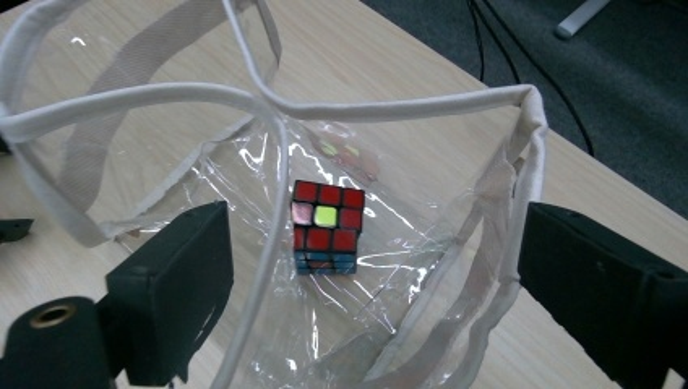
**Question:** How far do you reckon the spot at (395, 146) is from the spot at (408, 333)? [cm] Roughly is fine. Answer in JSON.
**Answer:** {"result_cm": 18}

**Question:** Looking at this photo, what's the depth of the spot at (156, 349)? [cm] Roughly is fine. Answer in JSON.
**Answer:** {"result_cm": 6}

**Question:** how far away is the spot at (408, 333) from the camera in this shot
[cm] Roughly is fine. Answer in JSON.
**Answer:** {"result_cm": 29}

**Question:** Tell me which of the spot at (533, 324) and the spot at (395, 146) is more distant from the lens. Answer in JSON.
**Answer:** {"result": "spot at (395, 146)"}

